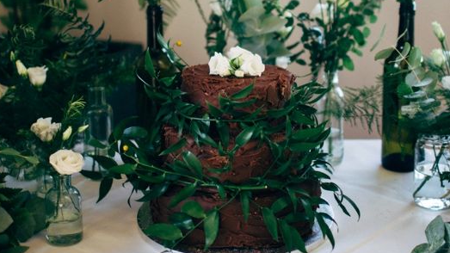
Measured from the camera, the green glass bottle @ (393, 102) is 164.4 cm away.
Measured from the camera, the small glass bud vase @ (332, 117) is 167.7 cm away.
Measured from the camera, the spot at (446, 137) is 146.2 cm away.
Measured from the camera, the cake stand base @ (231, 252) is 130.9 cm away.
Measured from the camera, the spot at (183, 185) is 133.7 cm away.
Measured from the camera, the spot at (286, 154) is 133.7 cm away.
